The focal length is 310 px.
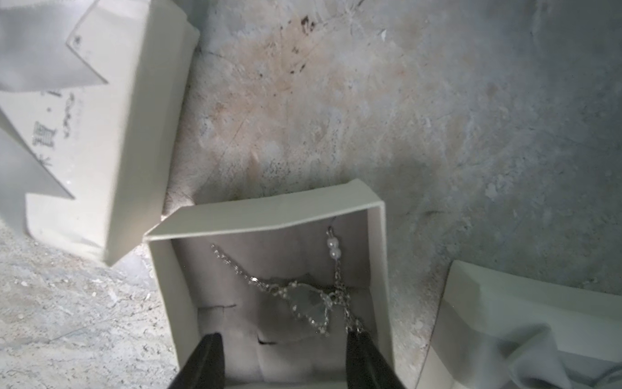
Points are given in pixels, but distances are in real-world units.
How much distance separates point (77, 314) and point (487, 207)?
0.180 metres

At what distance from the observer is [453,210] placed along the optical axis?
12.9 cm

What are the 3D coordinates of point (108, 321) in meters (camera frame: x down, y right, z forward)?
(0.053, -0.091, 0.131)

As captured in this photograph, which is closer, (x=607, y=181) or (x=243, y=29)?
(x=243, y=29)

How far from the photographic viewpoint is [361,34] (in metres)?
0.112

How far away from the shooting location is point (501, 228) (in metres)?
0.131

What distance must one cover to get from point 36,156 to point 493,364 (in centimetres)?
16.2

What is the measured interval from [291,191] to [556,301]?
104 millimetres

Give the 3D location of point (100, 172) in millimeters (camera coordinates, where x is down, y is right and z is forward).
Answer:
(-6, -59, 79)

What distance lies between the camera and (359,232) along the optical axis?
0.119m

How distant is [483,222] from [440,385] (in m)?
0.063

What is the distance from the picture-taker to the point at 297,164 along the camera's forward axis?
12.1 centimetres

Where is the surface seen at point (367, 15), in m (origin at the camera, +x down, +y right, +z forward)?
(-0.061, 0.020, 0.110)

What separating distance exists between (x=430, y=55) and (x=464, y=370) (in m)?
0.108

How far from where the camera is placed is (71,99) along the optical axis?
0.075 metres

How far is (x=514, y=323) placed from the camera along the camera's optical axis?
118mm

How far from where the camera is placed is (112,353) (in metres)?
0.135

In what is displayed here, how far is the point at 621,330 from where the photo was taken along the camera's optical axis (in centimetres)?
12.1

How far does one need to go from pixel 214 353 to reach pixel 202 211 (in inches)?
1.85
